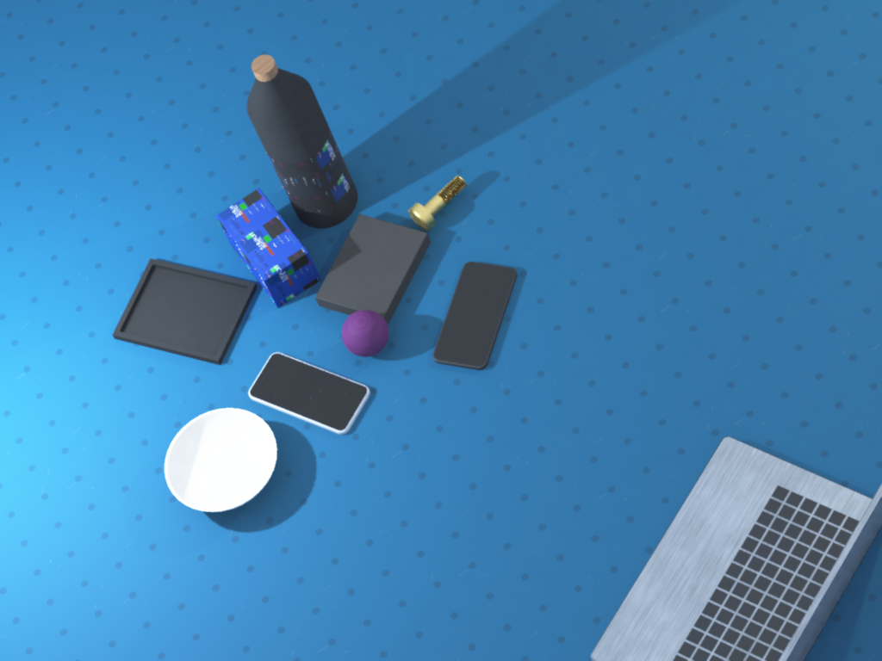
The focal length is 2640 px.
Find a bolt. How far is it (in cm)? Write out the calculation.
Pixel: (436, 204)
Endpoints: (416, 223), (461, 178)
Apparent span = √((461 − 416)² + (223 − 178)²) = 64 px
Actual span ≈ 8.8 cm
Distance from the camera = focal length × actual span / apparent span = 2640 × 8.8 / 64 = 363.0 cm
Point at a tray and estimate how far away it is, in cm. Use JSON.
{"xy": [185, 311], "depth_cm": 350.8}
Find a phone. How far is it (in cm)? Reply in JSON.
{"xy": [309, 392], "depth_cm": 339.3}
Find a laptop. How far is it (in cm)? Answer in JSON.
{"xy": [745, 565], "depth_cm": 313.1}
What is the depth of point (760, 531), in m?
3.148
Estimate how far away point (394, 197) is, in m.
3.533
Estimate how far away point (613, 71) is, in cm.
356.0
